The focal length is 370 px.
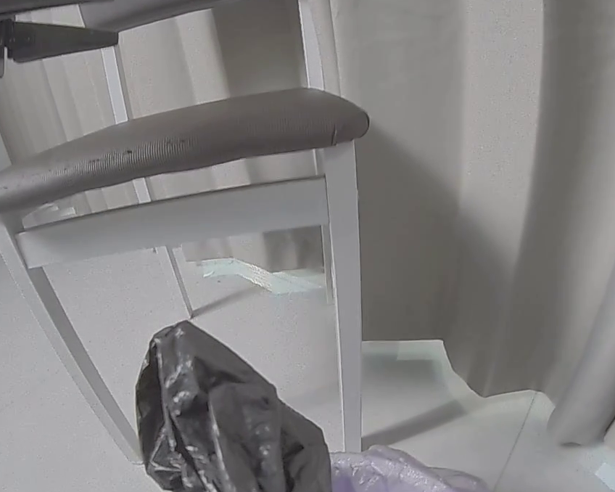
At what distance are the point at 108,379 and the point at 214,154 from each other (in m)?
0.61

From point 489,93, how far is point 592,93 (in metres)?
0.11

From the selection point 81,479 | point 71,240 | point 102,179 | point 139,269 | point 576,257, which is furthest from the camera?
point 139,269

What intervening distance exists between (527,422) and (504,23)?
52.7 cm

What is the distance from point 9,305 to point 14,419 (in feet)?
1.82

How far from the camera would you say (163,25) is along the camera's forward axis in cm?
74.5

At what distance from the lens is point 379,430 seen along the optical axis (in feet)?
1.69

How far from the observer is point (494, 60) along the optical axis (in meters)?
0.37

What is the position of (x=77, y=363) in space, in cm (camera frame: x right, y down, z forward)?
(-27.4, 13.3, 38.1)

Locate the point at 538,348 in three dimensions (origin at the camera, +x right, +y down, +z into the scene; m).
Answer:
(0.318, 0.130, 0.455)

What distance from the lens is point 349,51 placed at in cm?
44.3

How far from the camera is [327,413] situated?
53.8cm

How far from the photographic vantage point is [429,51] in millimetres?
427

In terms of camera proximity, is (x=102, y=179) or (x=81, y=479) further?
(x=81, y=479)

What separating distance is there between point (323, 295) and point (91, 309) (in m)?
0.61

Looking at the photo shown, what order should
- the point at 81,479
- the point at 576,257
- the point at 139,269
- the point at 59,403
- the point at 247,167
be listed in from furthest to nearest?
the point at 139,269 > the point at 247,167 > the point at 59,403 > the point at 81,479 > the point at 576,257

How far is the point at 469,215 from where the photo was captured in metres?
0.49

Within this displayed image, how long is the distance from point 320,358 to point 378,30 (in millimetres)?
521

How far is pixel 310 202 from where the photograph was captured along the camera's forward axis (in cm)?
30.7

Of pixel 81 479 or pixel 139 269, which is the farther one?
pixel 139 269

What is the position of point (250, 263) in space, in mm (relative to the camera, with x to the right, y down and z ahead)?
(-141, 41, 925)

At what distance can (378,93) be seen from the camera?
0.46 metres
